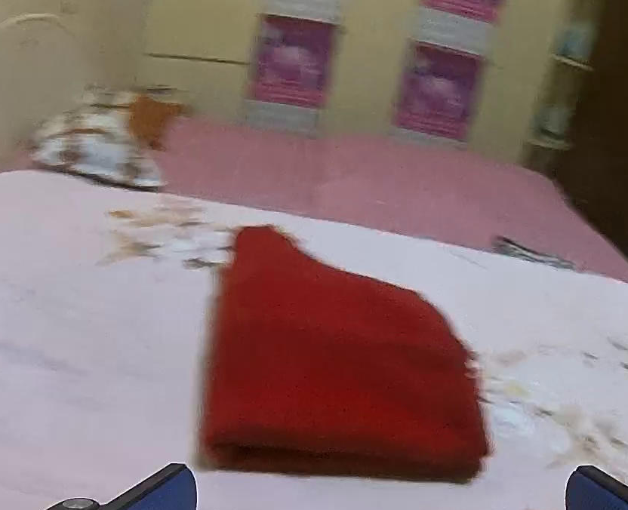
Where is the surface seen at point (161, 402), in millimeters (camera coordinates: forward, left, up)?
(437, 126, -117)

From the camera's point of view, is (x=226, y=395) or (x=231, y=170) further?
(x=231, y=170)

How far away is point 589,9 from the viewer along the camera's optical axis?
9.691ft

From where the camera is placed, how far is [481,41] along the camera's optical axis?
270.3cm

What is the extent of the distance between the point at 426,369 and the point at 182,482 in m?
0.35

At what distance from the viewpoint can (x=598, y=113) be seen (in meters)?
3.25

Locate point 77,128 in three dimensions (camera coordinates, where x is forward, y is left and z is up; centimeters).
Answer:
(154.7, 70.8, 38.9)

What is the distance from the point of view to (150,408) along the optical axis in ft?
1.40

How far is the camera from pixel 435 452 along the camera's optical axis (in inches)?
15.59

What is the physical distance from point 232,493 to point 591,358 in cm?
45.3

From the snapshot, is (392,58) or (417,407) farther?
(392,58)

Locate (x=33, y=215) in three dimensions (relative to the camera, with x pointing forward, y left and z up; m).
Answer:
(0.684, 0.375, 0.062)

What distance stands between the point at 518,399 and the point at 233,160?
1.62 meters

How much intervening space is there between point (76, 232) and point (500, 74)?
2.64 meters

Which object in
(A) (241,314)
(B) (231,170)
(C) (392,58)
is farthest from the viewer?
(C) (392,58)

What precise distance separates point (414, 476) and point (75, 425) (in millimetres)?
267

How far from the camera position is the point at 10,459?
1.141 ft

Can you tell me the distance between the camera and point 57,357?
45.9 centimetres

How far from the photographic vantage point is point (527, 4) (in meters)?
2.60

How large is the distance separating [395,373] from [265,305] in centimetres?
12.8

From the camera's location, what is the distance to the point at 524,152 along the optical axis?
3.00 meters

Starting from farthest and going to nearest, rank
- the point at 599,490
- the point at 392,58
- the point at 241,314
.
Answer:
the point at 392,58, the point at 241,314, the point at 599,490
